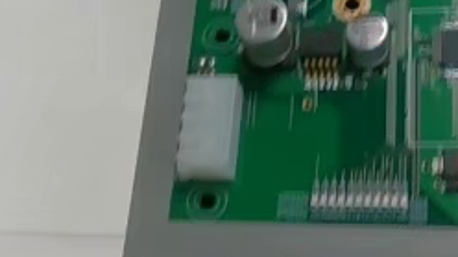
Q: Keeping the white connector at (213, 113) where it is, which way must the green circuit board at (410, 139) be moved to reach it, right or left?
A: left
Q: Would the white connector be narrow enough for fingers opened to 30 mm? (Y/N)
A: Y.
